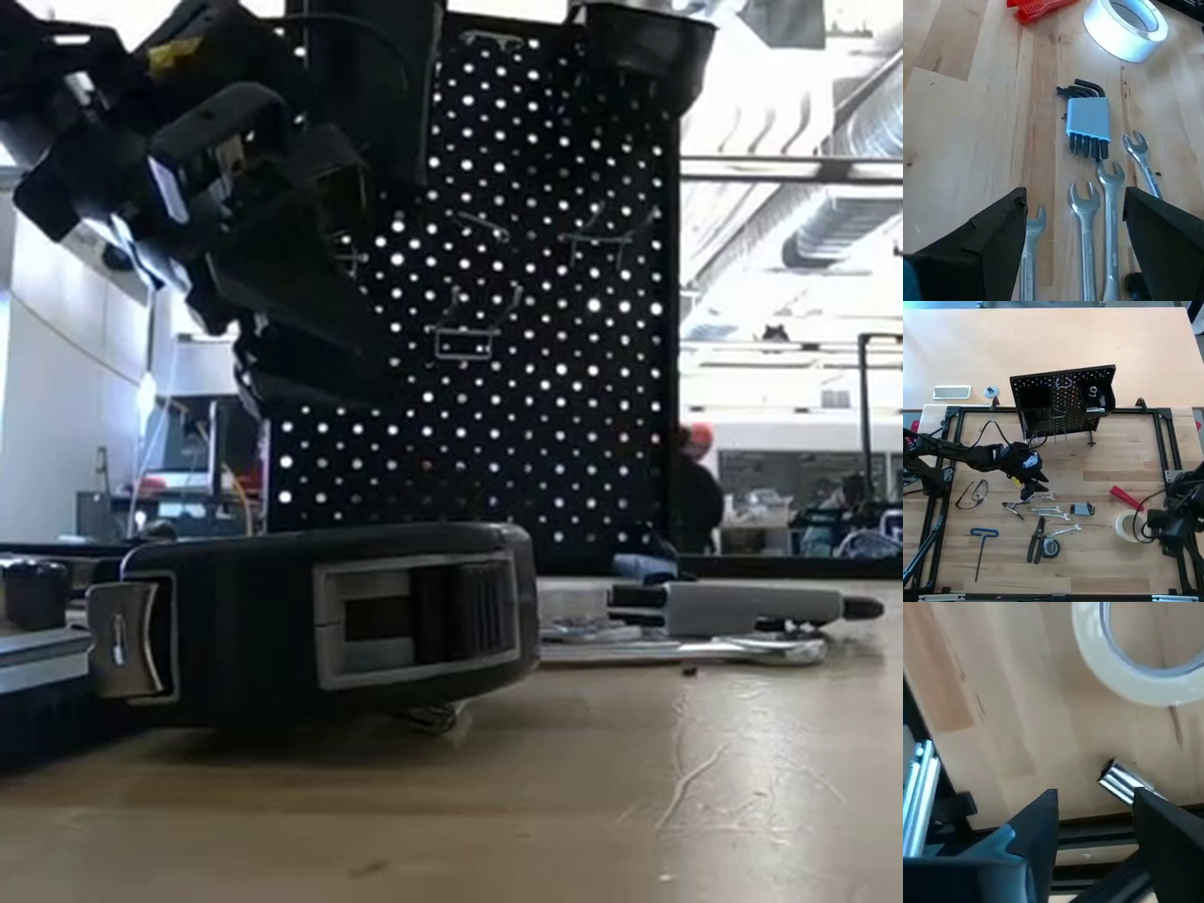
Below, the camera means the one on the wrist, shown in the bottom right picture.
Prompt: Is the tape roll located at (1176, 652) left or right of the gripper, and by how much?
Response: 6.3 centimetres right

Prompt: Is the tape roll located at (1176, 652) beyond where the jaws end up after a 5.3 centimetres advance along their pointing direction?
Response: Yes

